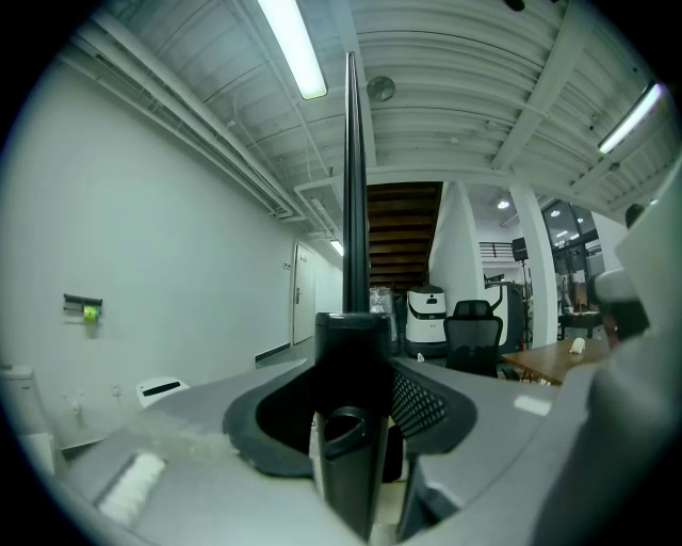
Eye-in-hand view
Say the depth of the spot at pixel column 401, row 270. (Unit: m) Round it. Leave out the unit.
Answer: 3.1
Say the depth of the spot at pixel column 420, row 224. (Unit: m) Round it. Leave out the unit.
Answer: 2.4
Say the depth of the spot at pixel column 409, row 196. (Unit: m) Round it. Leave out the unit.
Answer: 2.2
